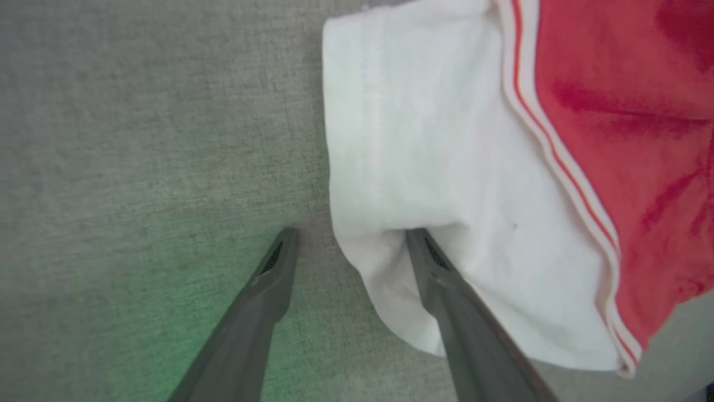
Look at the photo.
Report the depth value at the surface at [82, 223]. (Unit: cm) Roughly is fine. Answer in JSON. Answer: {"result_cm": 9}
Estimate depth: the surface at [222, 147]. (Unit: cm) Roughly is fine. Answer in JSON. Answer: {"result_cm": 10}
Quick check: how far is the surface at [215, 356] from the surface at [101, 254], in cm? Roughly is fine. Answer in JSON. Answer: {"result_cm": 7}
How much distance separates the camera from the surface at [260, 37], in cm? Roughly is fine. Answer in JSON. Answer: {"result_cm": 10}
i need the depth for the surface at [201, 115]
(Unit: cm) Roughly is fine. Answer in JSON. Answer: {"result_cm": 10}
What's the distance between the surface at [201, 115] and the surface at [283, 43], in cm? Roughly is fine. Answer in JSON. Answer: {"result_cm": 4}
I'm checking: the surface at [101, 254] further than 13 cm from the camera? Answer in JSON. Answer: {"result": false}
